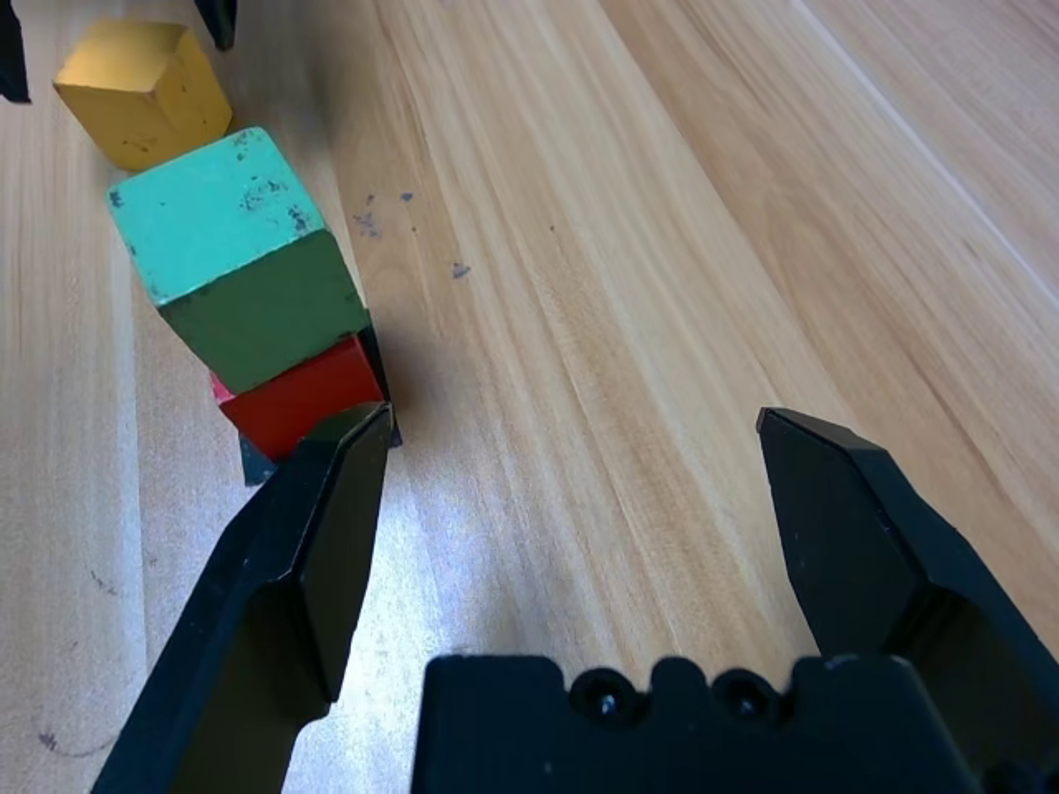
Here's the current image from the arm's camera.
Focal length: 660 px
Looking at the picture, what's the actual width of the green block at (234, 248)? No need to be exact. 0.04 m
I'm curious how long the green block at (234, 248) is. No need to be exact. 0.06 m
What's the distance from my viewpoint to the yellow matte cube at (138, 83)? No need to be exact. 0.23 m
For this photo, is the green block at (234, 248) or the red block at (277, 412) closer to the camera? the green block
